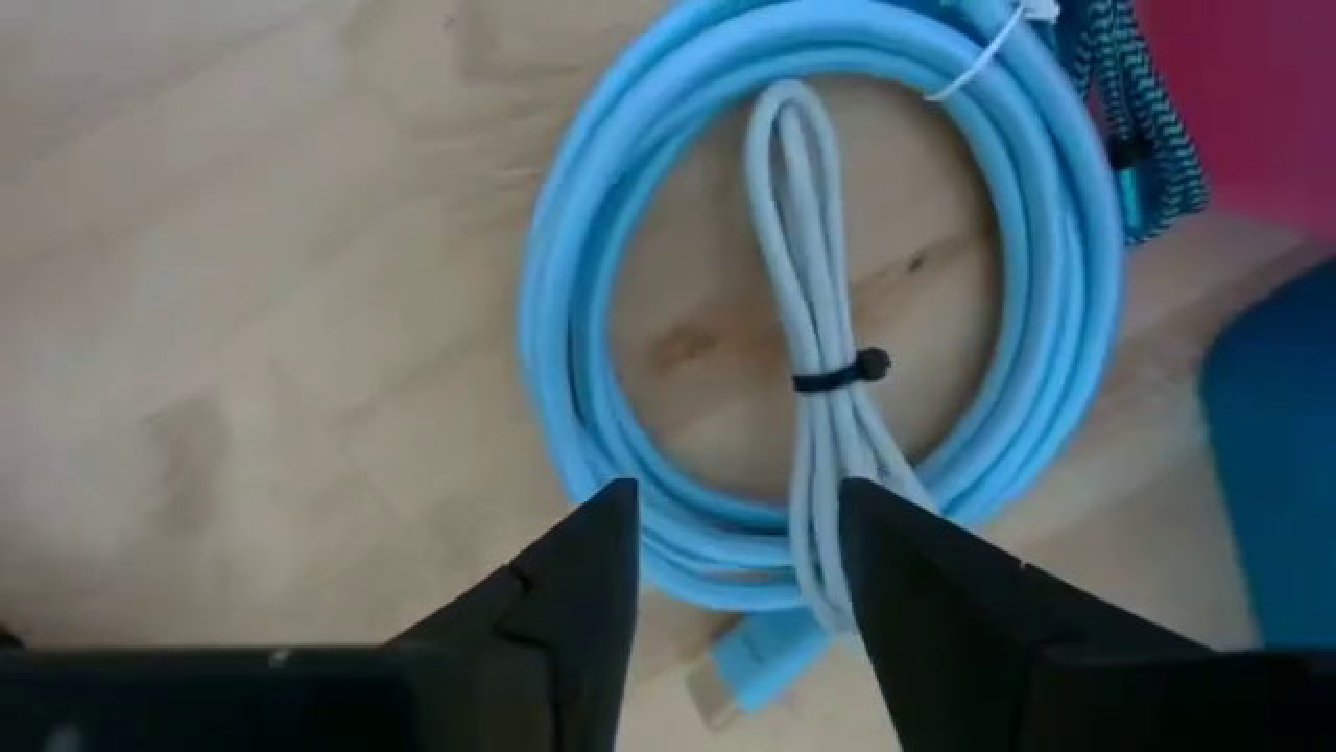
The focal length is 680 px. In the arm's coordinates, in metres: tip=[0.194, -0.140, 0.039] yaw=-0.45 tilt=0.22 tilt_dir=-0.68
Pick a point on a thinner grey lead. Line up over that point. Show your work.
Thinner grey lead: at (821, 397)
Going straight down, the gripper lands at: (675, 387)
Offset right in the image ≈ 0.025 m
Offset up in the image ≈ 0.005 m
Image right, in the arm's axes = (cos(yaw), sin(yaw)) = (cos(-0.45), sin(-0.45)) = (0.900, -0.435)
Image up, in the arm's axes = (-sin(yaw), cos(yaw)) = (0.435, 0.900)
Move = offset right × image right + offset up × image up = 0.025 × (0.900, -0.435) + 0.005 × (0.435, 0.900) = (0.025, -0.006) m
Target = tip + move = (0.194, -0.140) + (0.025, -0.006) = (0.219, -0.146) m
Distance to move = √(0.025² + (-0.006)²) = 0.026 m
Lined up before moving (within 0.02 m)? 0.026 ≥ 0.02, so no
